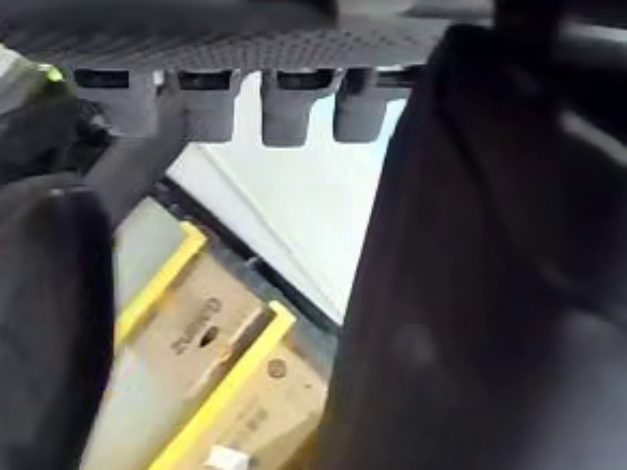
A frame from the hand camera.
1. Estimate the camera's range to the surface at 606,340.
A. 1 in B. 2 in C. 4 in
B
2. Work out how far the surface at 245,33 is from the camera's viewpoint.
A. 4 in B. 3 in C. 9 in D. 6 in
B
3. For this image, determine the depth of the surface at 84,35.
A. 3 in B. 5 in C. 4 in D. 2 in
A
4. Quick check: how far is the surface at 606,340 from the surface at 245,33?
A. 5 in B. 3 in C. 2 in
C
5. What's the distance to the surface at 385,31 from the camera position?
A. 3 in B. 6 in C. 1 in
A
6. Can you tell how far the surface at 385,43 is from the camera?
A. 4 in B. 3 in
B
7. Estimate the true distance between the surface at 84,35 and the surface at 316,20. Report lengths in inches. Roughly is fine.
1 in.
